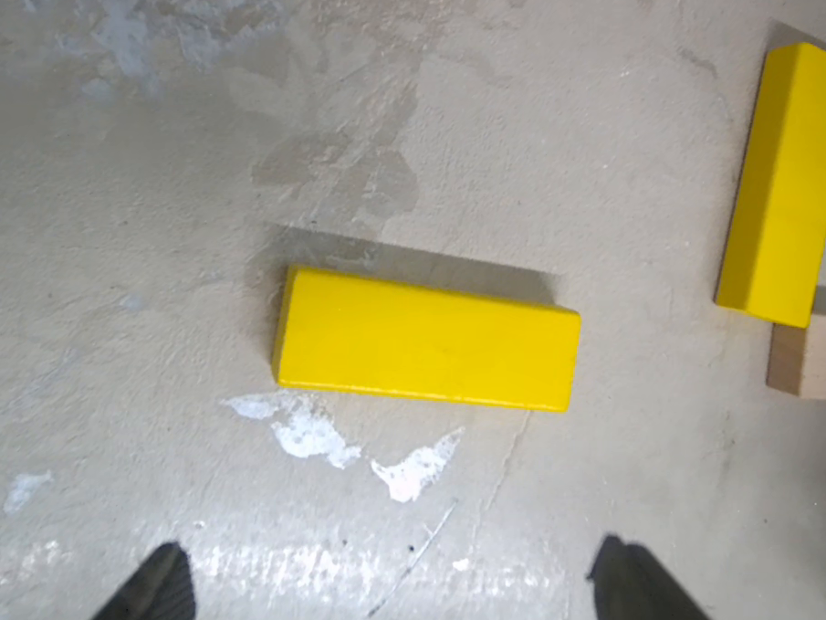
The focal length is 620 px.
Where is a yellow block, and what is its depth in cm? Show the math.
Pixel: (372, 337)
Edges: (280, 324), (573, 370)
Span in the image = sqrt((573 - 280)^2 + (370 - 324)^2) = 297 px
Physical span ≈ 9.0 cm
Depth = focal length * physical span / span in the image = 620 * 9.0 / 297 = 18.8 cm
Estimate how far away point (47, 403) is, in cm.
16.2
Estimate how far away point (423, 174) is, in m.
0.191
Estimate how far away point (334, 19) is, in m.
0.180
